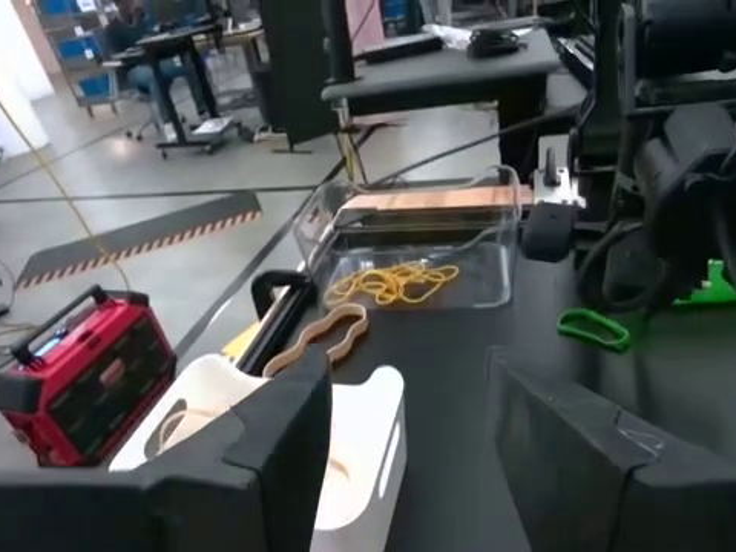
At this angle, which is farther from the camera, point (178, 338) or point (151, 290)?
point (151, 290)

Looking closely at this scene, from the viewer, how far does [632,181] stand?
0.36 meters

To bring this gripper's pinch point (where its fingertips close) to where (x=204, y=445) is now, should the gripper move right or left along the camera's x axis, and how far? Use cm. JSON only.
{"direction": "left", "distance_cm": 3.1}

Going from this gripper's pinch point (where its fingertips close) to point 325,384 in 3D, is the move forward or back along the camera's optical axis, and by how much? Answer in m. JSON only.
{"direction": "back", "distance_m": 0.017}

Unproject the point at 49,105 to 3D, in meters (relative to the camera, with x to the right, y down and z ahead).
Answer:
(-3.716, -1.996, 5.734)

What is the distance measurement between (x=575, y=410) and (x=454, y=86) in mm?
981

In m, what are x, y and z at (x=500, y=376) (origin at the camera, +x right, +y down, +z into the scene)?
(0.025, 0.019, 0.093)

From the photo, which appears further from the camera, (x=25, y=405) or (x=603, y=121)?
(x=25, y=405)

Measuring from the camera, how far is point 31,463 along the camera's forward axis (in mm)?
1659

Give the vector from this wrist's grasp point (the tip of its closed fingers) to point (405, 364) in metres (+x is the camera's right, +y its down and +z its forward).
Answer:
(0.029, 0.070, 0.400)

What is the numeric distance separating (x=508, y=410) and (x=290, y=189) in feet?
11.07

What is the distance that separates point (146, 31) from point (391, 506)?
4841 mm

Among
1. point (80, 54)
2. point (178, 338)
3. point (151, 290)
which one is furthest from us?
point (80, 54)

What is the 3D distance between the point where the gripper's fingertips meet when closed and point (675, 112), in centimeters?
27.8

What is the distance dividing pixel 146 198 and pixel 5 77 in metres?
2.51

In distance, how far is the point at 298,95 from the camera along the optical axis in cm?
344.6

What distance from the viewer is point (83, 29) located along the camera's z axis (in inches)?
197.00

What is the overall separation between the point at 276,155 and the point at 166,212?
1052 millimetres

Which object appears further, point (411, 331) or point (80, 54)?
point (80, 54)

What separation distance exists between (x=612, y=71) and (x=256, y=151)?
13.039 ft

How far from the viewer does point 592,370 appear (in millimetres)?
456

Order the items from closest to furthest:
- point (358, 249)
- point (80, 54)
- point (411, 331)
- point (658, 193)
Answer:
point (658, 193), point (411, 331), point (358, 249), point (80, 54)

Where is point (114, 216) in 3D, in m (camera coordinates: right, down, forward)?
(-1.804, -0.419, 3.504)

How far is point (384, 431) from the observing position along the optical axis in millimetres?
338

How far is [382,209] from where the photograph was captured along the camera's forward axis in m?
0.78

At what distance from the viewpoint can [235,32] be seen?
164.78 inches

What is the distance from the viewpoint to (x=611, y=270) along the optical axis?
380 millimetres
